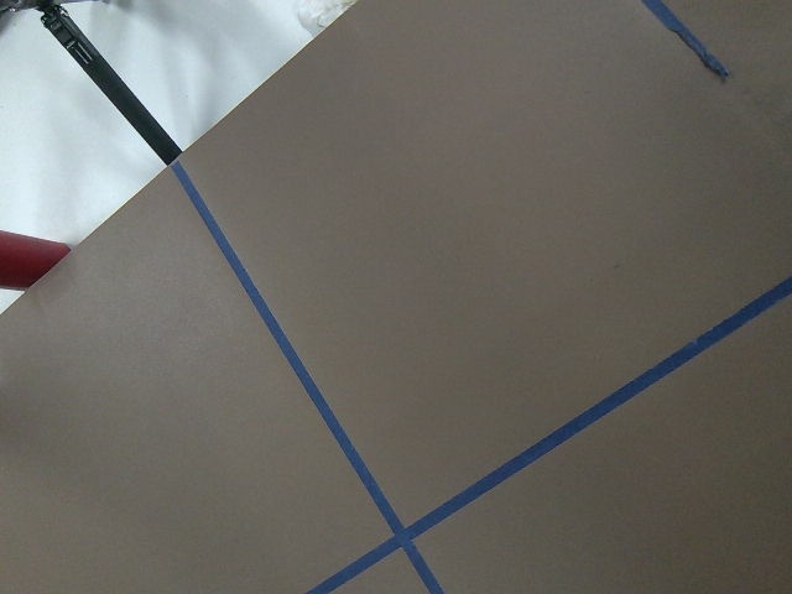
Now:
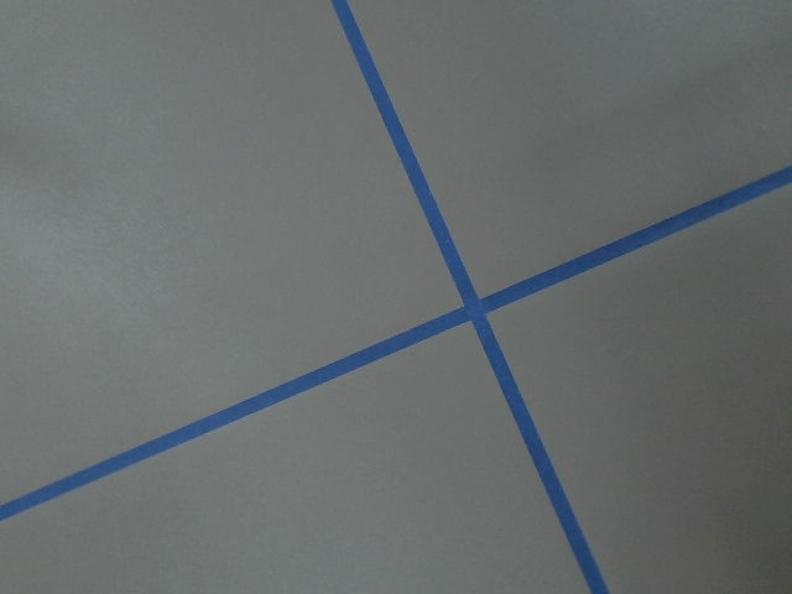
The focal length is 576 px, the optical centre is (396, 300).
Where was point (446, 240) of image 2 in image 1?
[373, 480]
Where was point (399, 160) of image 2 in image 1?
[326, 420]
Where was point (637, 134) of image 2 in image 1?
[502, 373]
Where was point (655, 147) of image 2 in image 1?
[517, 383]
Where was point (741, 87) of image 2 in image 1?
[575, 322]
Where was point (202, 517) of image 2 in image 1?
out of view
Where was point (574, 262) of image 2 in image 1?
[474, 486]
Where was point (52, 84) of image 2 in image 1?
[71, 396]
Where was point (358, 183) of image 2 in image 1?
[299, 443]
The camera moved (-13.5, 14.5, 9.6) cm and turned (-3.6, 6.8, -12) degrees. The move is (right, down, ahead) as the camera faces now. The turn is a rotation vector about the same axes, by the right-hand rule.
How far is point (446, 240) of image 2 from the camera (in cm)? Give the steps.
In image 1: (373, 480)
Lens distortion: small
With the camera's turn undone = (373, 480) rotated by (3.6, -6.8, 12) degrees = (272, 428)
Parallax in y = 428 - 240 = 188 px
Pixels from centre = 428 - 300 = 128 px
Depth = (focal length · move down - pixels from centre · move ahead) / parallax = (576 · 14.5 - 128 · 9.6) / 188 = (8352 - 1228.8) / 188 = 7123.2 / 188 = 37.9 cm
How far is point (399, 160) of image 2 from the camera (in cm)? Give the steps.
In image 1: (326, 420)
Lens distortion: small
With the camera's turn undone = (326, 420) rotated by (3.6, -6.8, 12) degrees = (237, 361)
Parallax in y = 361 - 160 = 201 px
Pixels from centre = 361 - 300 = 61 px
Depth = (focal length · move down - pixels from centre · move ahead) / parallax = (576 · 14.5 - 61 · 9.6) / 201 = (8352 - 585.6) / 201 = 7766.4 / 201 = 38.6 cm
